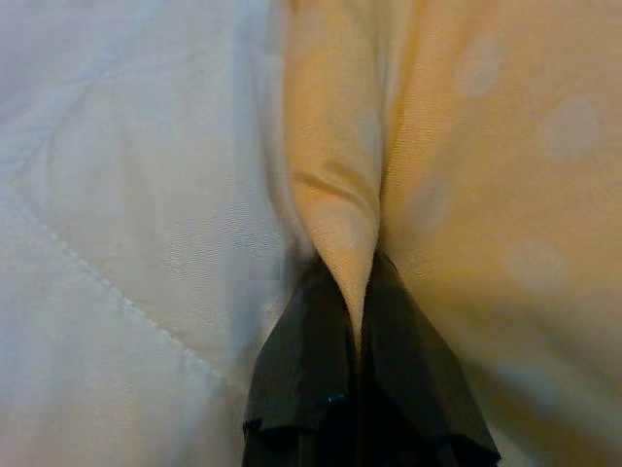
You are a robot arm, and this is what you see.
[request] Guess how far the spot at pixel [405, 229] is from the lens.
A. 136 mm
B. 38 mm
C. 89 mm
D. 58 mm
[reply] C.
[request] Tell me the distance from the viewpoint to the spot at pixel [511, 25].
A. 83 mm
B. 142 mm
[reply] A.
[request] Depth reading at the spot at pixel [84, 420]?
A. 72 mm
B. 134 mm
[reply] A.
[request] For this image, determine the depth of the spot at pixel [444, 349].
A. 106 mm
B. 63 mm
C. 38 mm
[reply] B.
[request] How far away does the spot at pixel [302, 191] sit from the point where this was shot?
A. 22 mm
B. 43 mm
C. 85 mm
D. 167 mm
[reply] C.
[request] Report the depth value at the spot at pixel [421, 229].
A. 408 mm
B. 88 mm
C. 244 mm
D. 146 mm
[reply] B.
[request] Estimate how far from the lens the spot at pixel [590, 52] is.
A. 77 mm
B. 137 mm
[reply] A.
